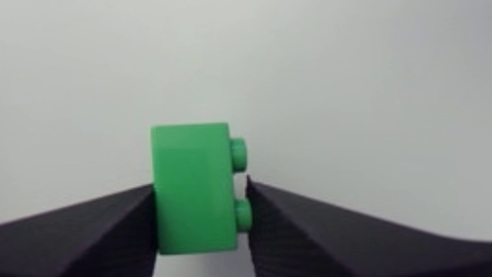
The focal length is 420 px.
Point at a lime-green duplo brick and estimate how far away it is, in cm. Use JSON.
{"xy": [203, 216], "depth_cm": 10.3}
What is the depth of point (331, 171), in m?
0.155
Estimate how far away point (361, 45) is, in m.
0.154
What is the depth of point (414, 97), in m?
0.150
